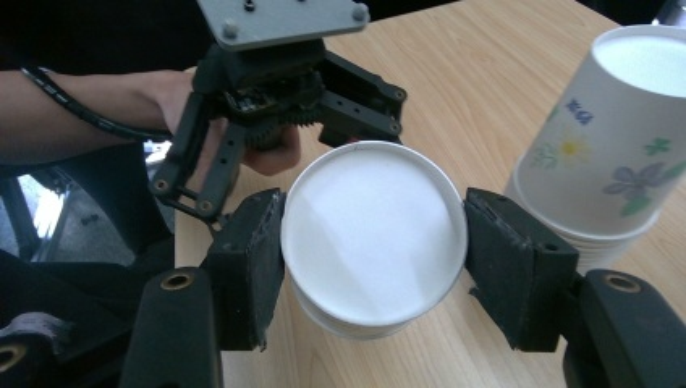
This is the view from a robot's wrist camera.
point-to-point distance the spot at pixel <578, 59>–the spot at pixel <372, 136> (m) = 0.385
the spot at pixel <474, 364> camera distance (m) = 0.234
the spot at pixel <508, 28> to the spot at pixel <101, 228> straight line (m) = 1.277
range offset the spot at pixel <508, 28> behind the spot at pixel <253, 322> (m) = 0.422
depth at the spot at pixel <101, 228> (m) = 1.156
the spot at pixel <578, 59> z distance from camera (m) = 0.434
